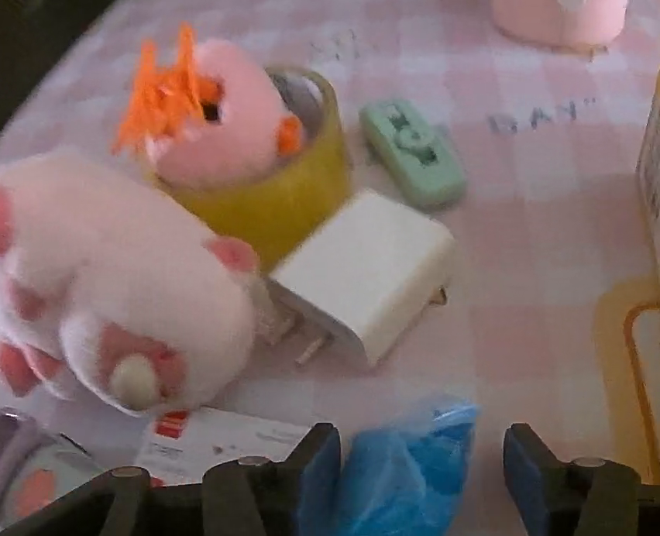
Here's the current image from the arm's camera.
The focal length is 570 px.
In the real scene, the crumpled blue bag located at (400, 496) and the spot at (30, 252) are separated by twelve centimetres, point to point.
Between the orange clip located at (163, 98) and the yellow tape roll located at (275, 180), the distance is five centimetres.
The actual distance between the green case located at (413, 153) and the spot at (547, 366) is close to ten centimetres.
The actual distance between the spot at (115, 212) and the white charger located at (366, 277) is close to eight centimetres.
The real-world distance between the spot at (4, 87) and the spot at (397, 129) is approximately thirty centimetres.
